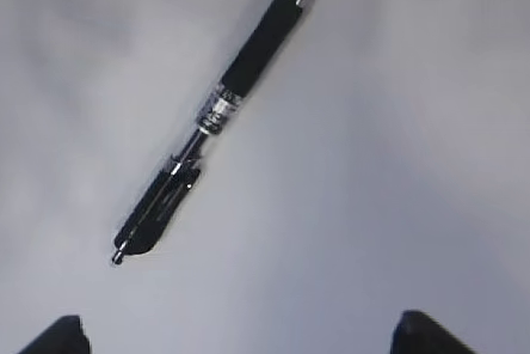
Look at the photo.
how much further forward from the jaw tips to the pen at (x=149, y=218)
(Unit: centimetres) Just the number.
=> 12.0
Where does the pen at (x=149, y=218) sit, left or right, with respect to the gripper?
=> left
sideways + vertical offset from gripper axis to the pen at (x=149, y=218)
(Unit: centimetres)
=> 3.3 left, 3.1 down
